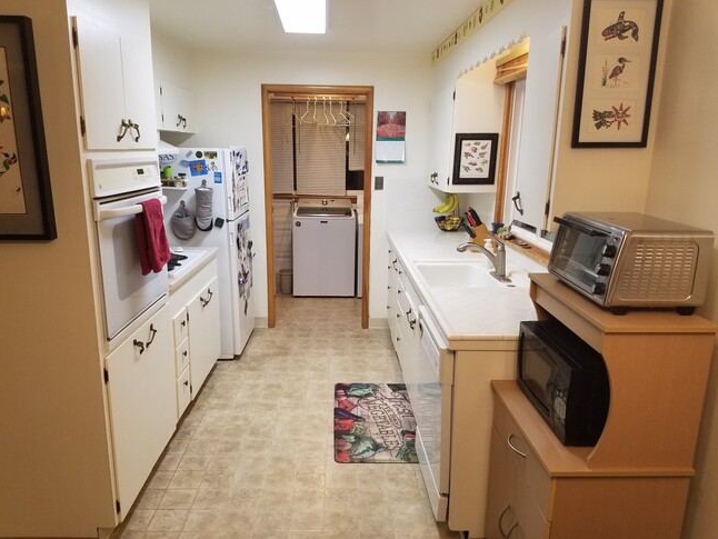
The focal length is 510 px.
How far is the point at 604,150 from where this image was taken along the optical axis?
1.72 metres

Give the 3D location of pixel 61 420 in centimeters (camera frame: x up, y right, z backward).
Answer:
(-56, -110, -186)

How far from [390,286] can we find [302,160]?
2.27 meters

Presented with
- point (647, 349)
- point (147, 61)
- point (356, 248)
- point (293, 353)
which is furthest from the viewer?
point (356, 248)

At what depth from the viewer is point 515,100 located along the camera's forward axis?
3.20 metres

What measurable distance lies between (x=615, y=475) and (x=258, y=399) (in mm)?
2308

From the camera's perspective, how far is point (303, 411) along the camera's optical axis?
309 cm

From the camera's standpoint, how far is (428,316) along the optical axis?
2209 millimetres

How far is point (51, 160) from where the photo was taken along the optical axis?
164 cm

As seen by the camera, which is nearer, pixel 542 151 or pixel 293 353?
pixel 542 151

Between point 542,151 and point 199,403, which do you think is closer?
point 542,151

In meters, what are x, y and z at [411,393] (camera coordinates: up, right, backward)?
(-0.70, 0.30, -2.84)

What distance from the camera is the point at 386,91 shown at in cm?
409

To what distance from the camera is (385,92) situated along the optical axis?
409cm

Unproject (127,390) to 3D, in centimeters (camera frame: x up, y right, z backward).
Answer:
(-48, -93, -202)

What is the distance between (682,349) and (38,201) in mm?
1958

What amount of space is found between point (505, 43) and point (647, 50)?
85cm

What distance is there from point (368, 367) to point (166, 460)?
5.22 feet

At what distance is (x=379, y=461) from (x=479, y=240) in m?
1.49

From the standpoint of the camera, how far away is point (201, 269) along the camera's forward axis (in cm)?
316

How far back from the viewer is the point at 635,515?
1.42 metres

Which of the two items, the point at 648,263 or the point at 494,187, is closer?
the point at 648,263

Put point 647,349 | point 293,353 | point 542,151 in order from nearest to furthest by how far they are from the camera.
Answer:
point 647,349
point 542,151
point 293,353
